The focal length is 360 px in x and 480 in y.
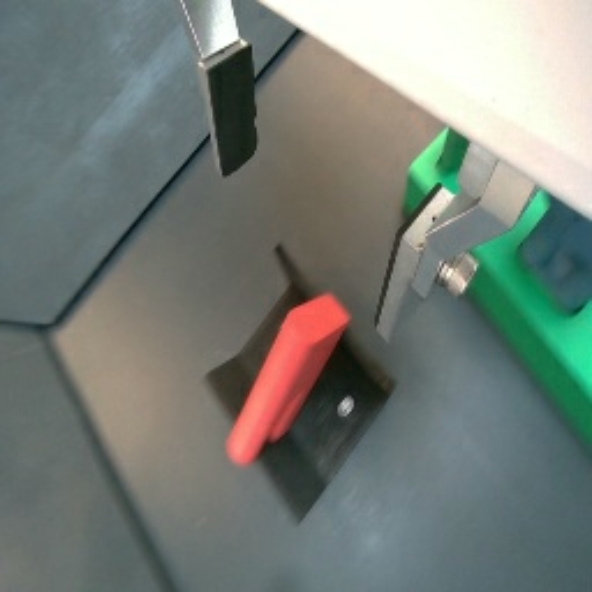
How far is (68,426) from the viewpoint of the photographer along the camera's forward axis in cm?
35.0

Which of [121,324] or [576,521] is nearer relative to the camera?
[576,521]

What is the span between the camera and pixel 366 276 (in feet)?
1.128

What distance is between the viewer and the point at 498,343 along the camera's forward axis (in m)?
0.309

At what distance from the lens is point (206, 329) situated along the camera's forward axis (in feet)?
1.190

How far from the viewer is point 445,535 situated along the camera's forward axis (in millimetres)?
285

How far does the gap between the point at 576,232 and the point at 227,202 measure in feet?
0.988

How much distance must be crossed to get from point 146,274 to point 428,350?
29.2cm

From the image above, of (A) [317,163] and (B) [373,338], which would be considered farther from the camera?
(A) [317,163]

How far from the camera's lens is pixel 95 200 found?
38.4 centimetres

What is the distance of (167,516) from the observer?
33.0cm

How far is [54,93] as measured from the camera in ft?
1.163

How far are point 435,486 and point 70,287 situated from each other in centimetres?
39.3

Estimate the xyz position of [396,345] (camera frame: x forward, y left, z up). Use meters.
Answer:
(0.324, -0.097, -0.034)

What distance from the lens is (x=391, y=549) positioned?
0.951 feet

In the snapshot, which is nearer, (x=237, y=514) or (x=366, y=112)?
(x=237, y=514)

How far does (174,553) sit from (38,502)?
121mm

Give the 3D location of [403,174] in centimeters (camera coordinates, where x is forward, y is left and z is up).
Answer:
(35.9, -11.4, 9.1)

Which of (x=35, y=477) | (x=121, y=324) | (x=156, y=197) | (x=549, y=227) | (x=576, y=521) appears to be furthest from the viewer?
(x=156, y=197)

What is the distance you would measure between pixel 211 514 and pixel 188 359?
0.111 metres

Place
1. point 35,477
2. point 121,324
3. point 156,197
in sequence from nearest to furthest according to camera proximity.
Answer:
1. point 35,477
2. point 121,324
3. point 156,197

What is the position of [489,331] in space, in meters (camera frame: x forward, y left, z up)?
(0.312, -0.174, -0.023)

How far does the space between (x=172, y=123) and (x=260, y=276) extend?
0.537ft
